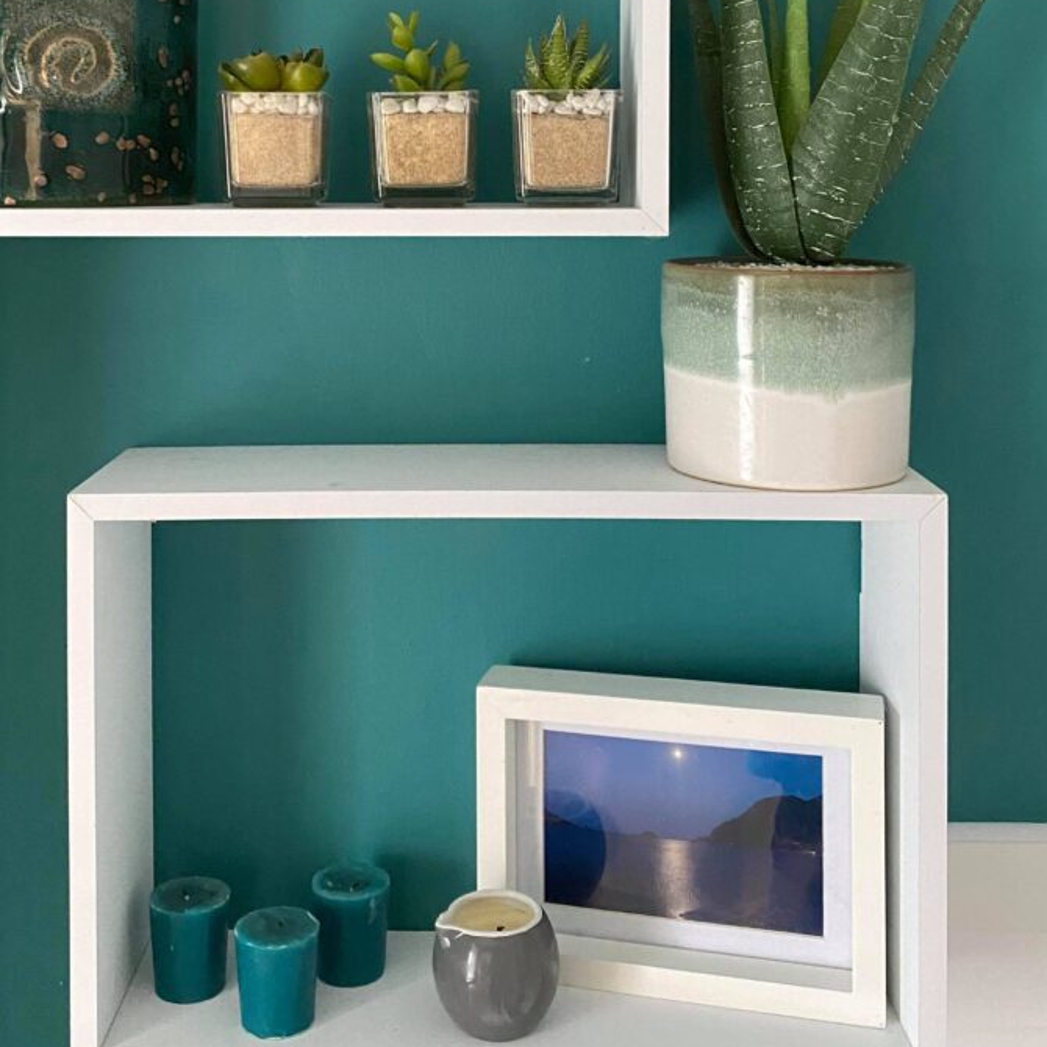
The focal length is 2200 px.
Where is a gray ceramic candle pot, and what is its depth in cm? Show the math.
Position in the image: (497, 963)
Edge pixels: (488, 893), (505, 1039)
Apparent span = √((505 - 488)² + (1039 - 893)²) = 147 px
Actual span ≈ 7.5 cm
Distance = focal length · actual span / apparent span = 2200 · 7.5 / 147 = 112.2 cm
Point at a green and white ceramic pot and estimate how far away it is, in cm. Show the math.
Position in the image: (788, 371)
Edge pixels: (664, 355), (911, 388)
Apparent span = √((911 - 664)² + (388 - 355)²) = 249 px
Actual span ≈ 12.5 cm
Distance = focal length · actual span / apparent span = 2200 · 12.5 / 249 = 110.4 cm
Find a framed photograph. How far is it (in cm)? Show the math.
Position in the image: (693, 838)
Edge pixels: (477, 738), (885, 925)
Apparent span = √((885 - 477)² + (925 - 738)²) = 449 px
Actual span ≈ 24.2 cm
Distance = focal length · actual span / apparent span = 2200 · 24.2 / 449 = 118.6 cm
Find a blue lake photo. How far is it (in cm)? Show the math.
Position in the image: (685, 832)
Edge pixels: (544, 805), (822, 855)
Apparent span = √((822 - 544)² + (855 - 805)²) = 282 px
Actual span ≈ 15.3 cm
Distance = focal length · actual span / apparent span = 2200 · 15.3 / 282 = 119.4 cm
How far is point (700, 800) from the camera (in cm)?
118.4
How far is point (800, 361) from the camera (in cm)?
110.2
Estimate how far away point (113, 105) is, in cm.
112.7
